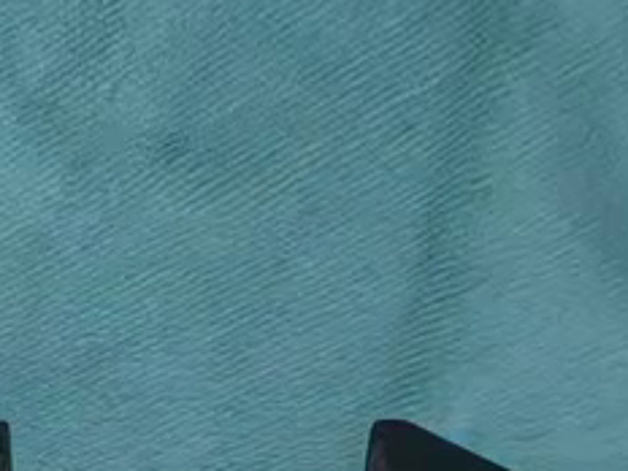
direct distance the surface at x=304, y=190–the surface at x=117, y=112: 32 millimetres.
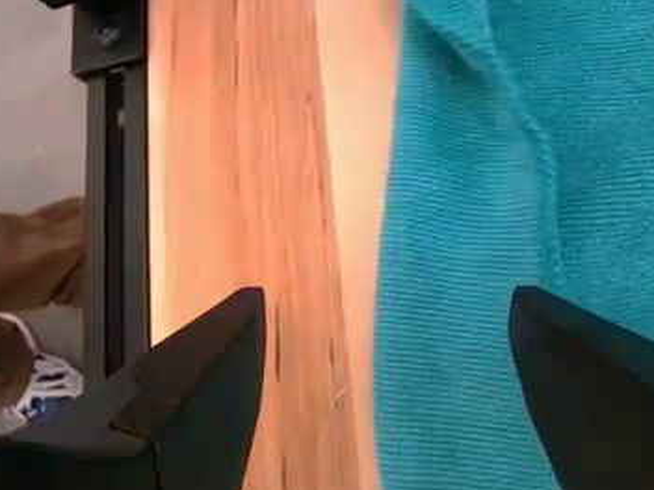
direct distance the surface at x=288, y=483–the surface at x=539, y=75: 110 millimetres.
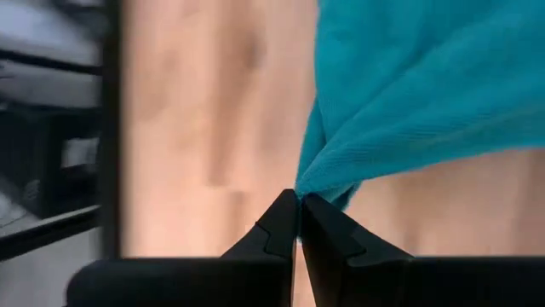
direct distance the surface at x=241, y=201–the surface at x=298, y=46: 148 millimetres.
